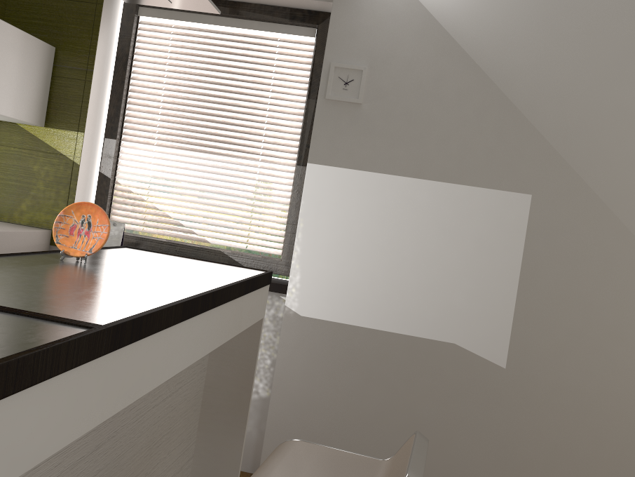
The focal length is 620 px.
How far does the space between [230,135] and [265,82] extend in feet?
1.14

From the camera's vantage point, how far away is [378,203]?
10.0 feet

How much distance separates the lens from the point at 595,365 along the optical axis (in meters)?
2.92

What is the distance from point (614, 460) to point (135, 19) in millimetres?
3369

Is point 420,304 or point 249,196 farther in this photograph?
point 249,196

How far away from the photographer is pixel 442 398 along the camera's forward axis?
302cm

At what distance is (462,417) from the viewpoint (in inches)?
119

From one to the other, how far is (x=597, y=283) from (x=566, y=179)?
51cm

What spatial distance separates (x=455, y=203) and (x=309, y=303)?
0.87 m

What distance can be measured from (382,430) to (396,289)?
0.70 m

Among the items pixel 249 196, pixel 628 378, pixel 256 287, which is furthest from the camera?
pixel 249 196

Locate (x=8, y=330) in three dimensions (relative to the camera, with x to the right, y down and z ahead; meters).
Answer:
(-0.51, 0.15, 1.04)

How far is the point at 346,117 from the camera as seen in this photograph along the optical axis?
3.06 metres

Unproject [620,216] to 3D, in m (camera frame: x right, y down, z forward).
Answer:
(1.42, -0.10, 2.90)

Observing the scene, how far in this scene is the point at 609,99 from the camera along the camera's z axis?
114 inches

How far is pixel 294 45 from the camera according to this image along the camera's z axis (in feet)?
47.8

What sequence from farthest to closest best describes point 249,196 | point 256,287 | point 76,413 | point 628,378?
point 249,196, point 628,378, point 256,287, point 76,413

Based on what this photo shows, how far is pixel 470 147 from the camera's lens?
117 inches

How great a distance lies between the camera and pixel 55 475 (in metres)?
1.49

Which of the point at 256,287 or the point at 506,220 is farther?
the point at 506,220

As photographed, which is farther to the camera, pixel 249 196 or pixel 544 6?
pixel 249 196

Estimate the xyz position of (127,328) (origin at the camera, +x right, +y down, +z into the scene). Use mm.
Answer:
(-377, 179, 1241)

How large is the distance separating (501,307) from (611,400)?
2.18ft
